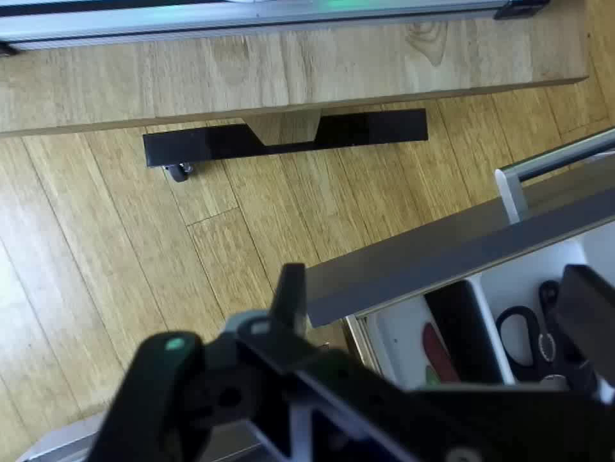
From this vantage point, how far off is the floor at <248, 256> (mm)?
The camera is 1217 mm from the floor at <248, 256>.
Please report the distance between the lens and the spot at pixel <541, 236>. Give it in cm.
It's roughly 31.2 cm from the lens.
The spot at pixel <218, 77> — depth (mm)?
Estimated at 449 mm.
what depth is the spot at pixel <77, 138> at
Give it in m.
Maybe 1.209 m.
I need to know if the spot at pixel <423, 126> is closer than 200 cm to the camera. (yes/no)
yes
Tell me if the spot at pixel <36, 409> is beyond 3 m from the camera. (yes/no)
no
